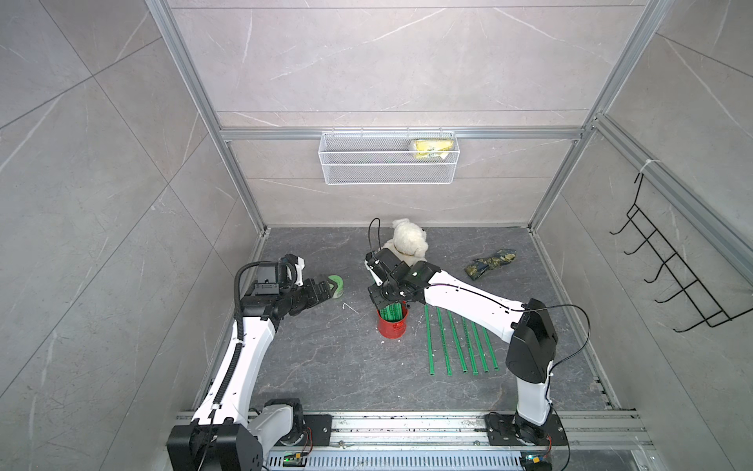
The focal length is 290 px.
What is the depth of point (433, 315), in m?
0.96
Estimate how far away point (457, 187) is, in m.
1.12
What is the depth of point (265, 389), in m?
0.82
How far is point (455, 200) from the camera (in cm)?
117.5
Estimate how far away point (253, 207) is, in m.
1.16
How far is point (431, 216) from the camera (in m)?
1.24
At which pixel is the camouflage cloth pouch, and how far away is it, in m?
(474, 271), 1.067 m
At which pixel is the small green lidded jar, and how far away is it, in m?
(337, 279), 1.002 m
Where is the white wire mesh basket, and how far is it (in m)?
(428, 157), 0.908 m
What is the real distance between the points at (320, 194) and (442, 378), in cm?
79.8
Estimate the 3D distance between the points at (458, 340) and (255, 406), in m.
0.64
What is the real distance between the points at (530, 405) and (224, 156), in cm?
113.6
